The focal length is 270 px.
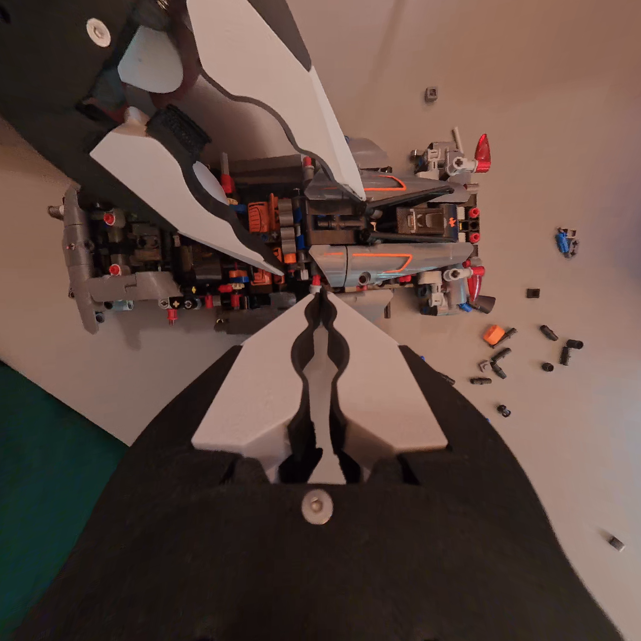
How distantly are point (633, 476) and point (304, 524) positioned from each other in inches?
14.47

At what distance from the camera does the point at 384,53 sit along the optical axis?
0.203 metres

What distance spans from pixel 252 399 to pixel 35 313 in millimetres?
243

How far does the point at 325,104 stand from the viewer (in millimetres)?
112

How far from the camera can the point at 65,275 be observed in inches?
8.13

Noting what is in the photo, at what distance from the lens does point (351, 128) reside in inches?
8.16

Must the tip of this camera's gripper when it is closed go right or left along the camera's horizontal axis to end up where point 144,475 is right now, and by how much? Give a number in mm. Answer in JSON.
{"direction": "left", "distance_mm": 38}

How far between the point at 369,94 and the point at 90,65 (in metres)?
0.186

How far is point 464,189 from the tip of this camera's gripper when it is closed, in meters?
0.113

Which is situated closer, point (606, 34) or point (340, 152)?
point (340, 152)

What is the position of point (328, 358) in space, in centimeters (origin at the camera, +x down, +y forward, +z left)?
(3.2, 22.4, -0.6)

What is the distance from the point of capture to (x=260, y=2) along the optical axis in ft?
0.288

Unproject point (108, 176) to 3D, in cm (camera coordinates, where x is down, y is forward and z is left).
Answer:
(-6.0, 11.1, 8.8)

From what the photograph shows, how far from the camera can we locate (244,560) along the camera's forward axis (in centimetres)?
4.3

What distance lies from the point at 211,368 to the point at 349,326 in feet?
0.168

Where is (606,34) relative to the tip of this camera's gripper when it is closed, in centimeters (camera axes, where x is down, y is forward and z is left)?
(-20.7, 5.7, -22.2)

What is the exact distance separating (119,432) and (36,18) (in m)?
0.243

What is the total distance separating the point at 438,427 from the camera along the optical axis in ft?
0.223

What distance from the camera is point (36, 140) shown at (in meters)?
0.099

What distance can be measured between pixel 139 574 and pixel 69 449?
235 mm

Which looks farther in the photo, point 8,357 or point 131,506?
point 8,357

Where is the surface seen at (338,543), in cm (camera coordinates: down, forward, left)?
(3.7, 4.5, -0.3)

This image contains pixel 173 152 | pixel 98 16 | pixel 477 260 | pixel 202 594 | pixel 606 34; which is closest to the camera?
pixel 202 594

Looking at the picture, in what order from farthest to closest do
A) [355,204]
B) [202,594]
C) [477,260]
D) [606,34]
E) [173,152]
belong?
[606,34], [477,260], [355,204], [173,152], [202,594]

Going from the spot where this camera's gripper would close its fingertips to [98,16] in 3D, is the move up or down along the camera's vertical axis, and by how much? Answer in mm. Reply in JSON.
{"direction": "up", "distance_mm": 76}

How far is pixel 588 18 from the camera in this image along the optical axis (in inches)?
8.17

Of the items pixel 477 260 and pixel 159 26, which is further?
pixel 477 260
